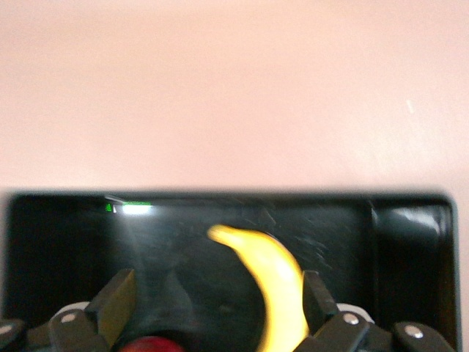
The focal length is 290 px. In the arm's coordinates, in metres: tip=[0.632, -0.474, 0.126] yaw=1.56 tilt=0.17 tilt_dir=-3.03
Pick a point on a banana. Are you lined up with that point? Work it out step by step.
Banana: at (275, 270)
Where the gripper would land: (229, 251)
Offset right in the image ≈ 0.043 m
Offset up in the image ≈ -0.015 m
Image right, in the arm's axes = (cos(yaw), sin(yaw)) = (cos(1.56), sin(1.56)) = (0.011, 1.000)
Image up, in the arm's axes = (-sin(yaw), cos(yaw)) = (-1.000, 0.011)
Move = offset right * image right + offset up * image up = 0.043 * (0.011, 1.000) + (-0.015) * (-1.000, 0.011) = (0.015, 0.043) m
Goal = tip + move = (0.632, -0.474) + (0.015, 0.043) = (0.647, -0.431) m
Distance to move = sqrt(0.015^2 + 0.043^2) = 0.046 m
Lined up (within 0.02 m)? 0.046 >= 0.02, so no
